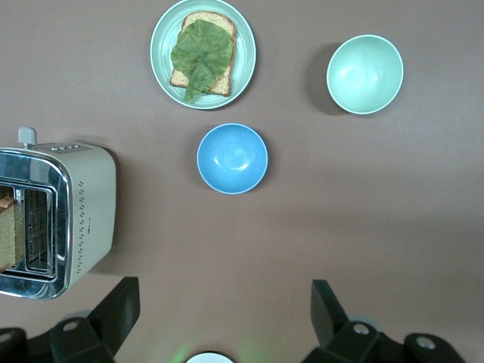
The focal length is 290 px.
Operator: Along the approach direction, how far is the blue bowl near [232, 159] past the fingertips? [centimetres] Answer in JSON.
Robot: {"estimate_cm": 44.3}
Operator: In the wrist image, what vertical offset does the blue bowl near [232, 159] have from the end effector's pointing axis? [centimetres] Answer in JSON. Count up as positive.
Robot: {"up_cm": 7.6}
